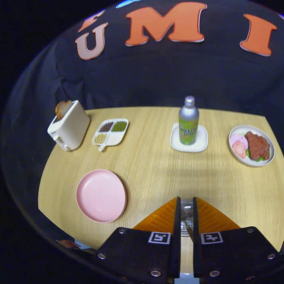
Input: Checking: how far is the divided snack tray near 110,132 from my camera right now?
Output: Roughly 0.575 m from the viewpoint.
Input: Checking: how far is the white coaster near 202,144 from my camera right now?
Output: Roughly 0.416 m from the viewpoint.
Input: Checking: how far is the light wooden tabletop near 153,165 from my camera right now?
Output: Roughly 0.422 m from the viewpoint.
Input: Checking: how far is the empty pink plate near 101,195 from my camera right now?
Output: Roughly 0.390 m from the viewpoint.
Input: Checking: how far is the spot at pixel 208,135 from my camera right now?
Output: Roughly 0.435 m from the viewpoint.
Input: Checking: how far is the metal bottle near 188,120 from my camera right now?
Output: Roughly 0.335 m from the viewpoint.
